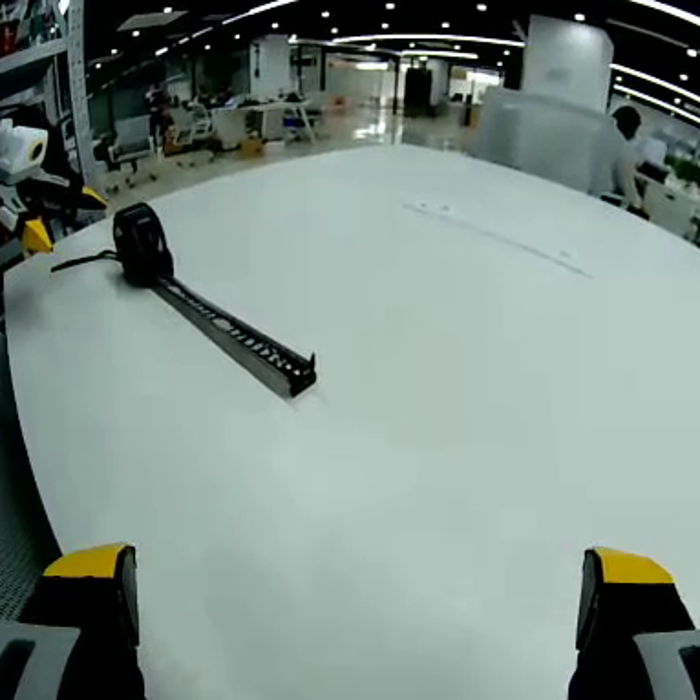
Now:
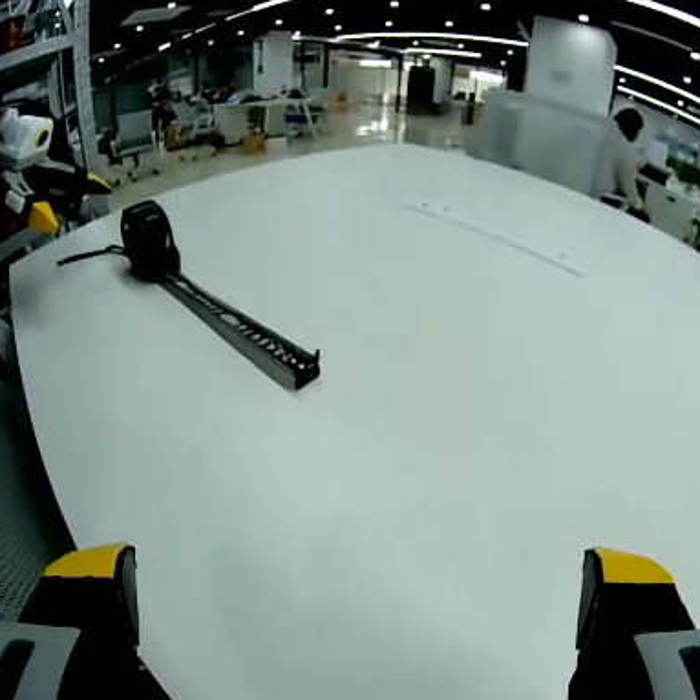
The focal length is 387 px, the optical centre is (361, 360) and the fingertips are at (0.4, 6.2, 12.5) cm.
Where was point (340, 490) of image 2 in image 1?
[339, 499]
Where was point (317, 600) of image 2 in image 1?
[316, 601]
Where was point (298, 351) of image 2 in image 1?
[293, 356]
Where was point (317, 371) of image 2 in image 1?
[313, 376]
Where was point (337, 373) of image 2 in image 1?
[333, 374]
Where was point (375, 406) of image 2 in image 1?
[374, 410]
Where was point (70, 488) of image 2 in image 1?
[61, 500]
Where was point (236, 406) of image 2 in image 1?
[232, 412]
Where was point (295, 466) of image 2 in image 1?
[291, 475]
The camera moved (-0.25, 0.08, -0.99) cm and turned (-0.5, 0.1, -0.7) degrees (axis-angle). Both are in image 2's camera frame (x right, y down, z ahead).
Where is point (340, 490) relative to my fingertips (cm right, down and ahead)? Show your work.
In image 1: (339, 499)
Lens distortion: small
With the camera's turn undone = (339, 499) rotated by (0.5, -0.1, 0.7) degrees = (337, 495)
Parallax in y = 495 - 490 = 5 px, too small to triangulate
Estimated depth ≈ 21.9 cm
Right of the camera ≈ -1.2 cm
Down from the camera ≈ 7.7 cm
Offset = (right, down, depth) - fingertips = (-1.2, 7.7, 21.9) - (0.4, 6.2, 12.5) = (-1.6, 1.5, 9.4) cm
Between the fingers? no
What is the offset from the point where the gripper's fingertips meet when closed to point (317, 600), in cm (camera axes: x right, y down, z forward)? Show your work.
In image 1: (316, 601)
Lens distortion: too large to triangulate
Estimated depth ≈ 16.8 cm
Right of the camera ≈ -2.3 cm
Down from the camera ≈ 12.1 cm
Offset = (right, down, depth) - fingertips = (-2.3, 12.1, 16.8) - (0.4, 6.2, 12.5) = (-2.7, 5.9, 4.3) cm
Between the fingers? no
